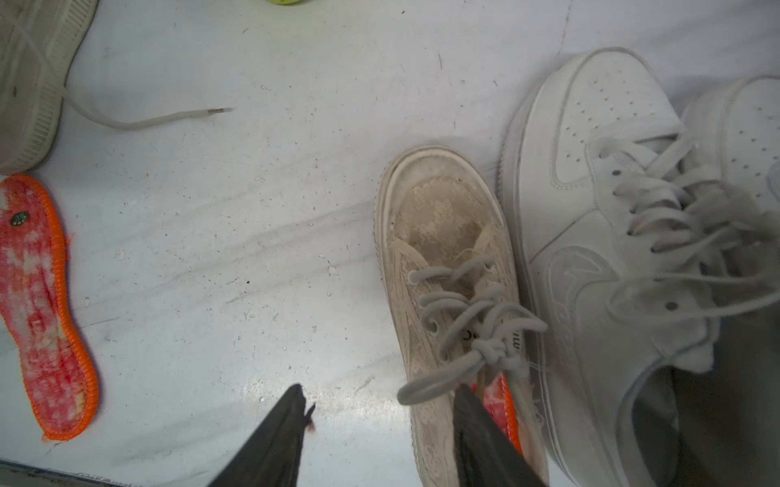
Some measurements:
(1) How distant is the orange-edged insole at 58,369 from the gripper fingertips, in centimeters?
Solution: Distance is 31.7 cm.
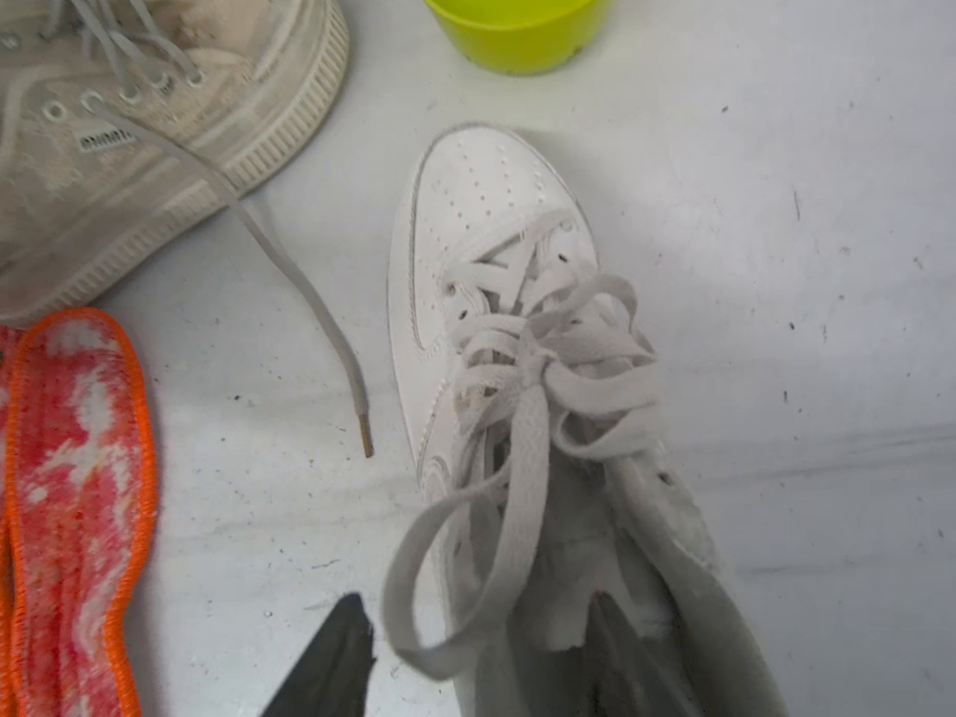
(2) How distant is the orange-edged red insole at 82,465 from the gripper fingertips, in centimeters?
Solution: Distance is 25.1 cm.
